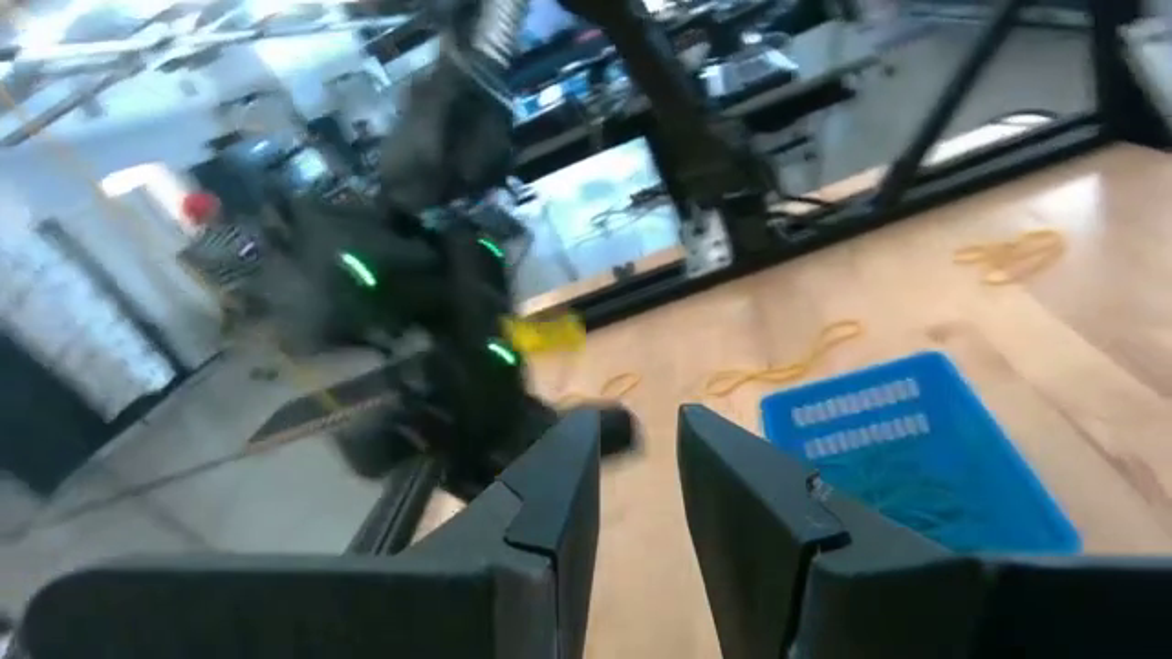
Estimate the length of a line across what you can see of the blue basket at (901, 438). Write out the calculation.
Actual span ≈ 15.3 cm
Edges: (818, 380), (1070, 523)
Apparent span = √((1070 − 818)² + (523 − 380)²) = 290 px
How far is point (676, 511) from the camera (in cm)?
41.7
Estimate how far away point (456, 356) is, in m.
0.310
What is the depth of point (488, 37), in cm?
35.7
